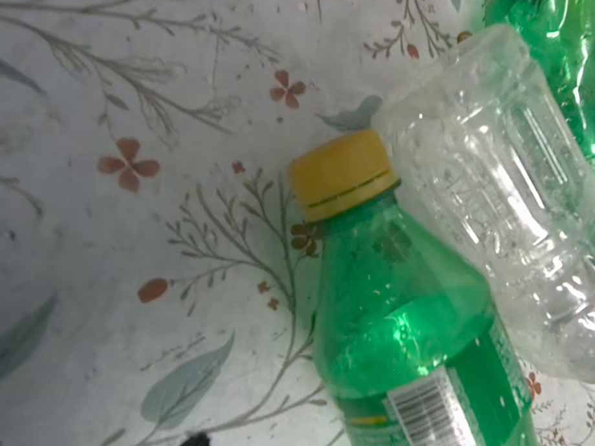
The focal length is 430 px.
Of the spot at pixel (431,299) and the spot at pixel (270,373), the one in front from the camera's view is the spot at pixel (431,299).
The picture puts the plastic bottles at (515,228) at a depth of 13.0 cm.
The distance separating the spot at pixel (270,373) and the plastic bottles at (515,228) is roughly 9.6 cm.
The spot at pixel (517,286) lies at roughly 13.6 cm from the camera.
Measured from the camera, the spot at pixel (121,366) is 15.0 cm away.
In camera coordinates, the spot at pixel (110,75) has a depth of 14.9 cm.
From the lens, the spot at pixel (249,100) is about 16.0 cm away.
